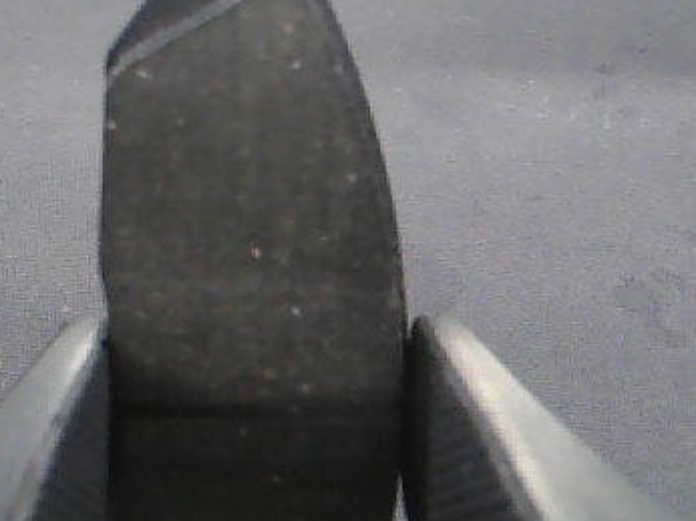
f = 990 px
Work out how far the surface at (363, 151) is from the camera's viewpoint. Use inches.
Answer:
4.6 in.
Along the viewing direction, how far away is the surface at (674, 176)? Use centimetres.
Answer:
57.4 cm.
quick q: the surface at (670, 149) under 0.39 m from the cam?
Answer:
No.
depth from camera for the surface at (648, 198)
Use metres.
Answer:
0.558 m.
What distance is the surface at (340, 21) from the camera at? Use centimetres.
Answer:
70.9 cm.
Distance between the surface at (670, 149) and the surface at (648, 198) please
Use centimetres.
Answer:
5.2 cm.
